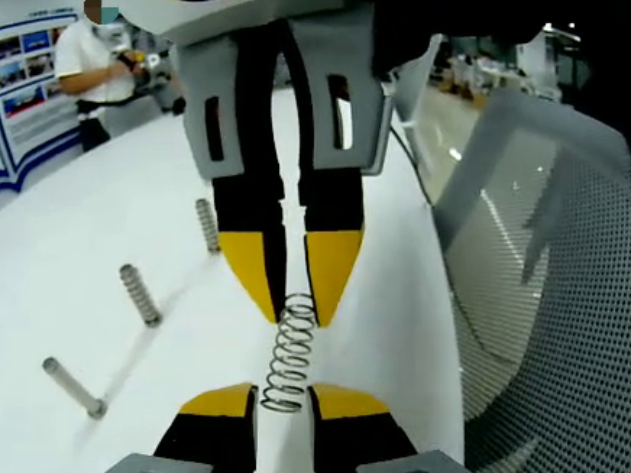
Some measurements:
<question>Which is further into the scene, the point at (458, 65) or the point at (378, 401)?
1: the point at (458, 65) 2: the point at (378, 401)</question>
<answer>1</answer>
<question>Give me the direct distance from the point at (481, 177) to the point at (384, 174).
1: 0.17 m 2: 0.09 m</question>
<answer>1</answer>
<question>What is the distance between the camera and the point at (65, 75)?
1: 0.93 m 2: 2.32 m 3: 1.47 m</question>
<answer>1</answer>
